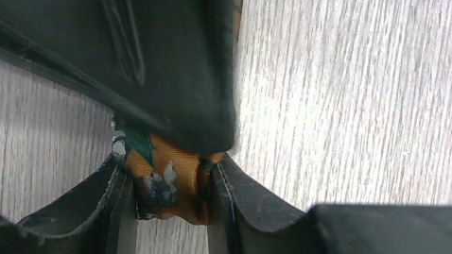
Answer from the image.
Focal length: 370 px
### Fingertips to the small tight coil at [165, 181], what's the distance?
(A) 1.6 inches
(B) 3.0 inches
(A) 1.6 inches

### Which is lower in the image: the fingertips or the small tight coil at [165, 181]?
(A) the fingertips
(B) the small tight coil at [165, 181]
(B) the small tight coil at [165, 181]

